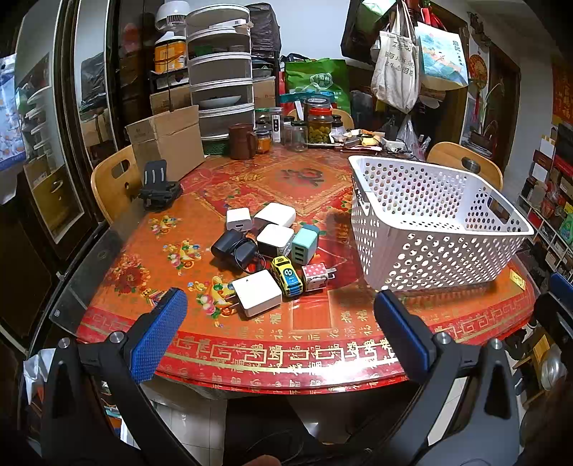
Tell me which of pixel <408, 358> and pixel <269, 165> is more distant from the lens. Pixel <269, 165> sits farther back.
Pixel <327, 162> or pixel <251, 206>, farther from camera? Pixel <327, 162>, I'd say.
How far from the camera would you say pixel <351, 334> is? Roughly 231 mm.
